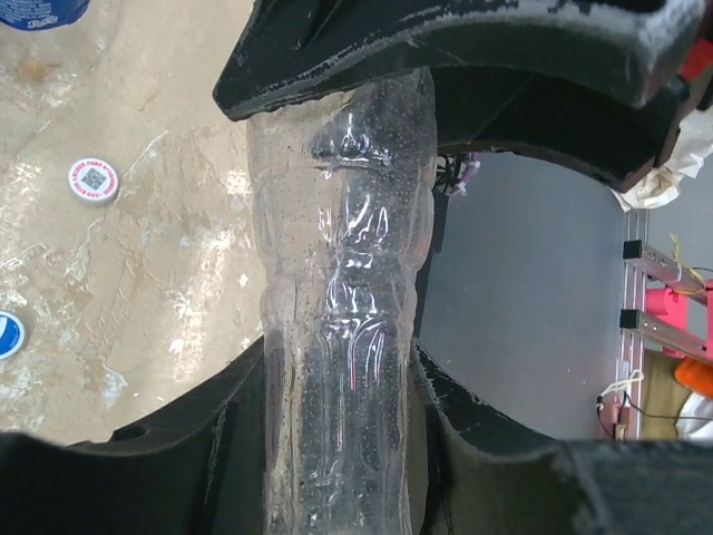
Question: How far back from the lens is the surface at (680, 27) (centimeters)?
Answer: About 6.4 centimeters

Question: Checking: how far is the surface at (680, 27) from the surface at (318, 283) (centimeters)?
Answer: About 8.3 centimeters

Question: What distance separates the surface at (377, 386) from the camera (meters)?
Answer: About 0.105 meters

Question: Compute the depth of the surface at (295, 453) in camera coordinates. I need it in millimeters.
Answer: About 101 millimeters

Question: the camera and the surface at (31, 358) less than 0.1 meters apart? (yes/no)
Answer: No

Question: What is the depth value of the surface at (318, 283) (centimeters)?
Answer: About 10.8 centimeters

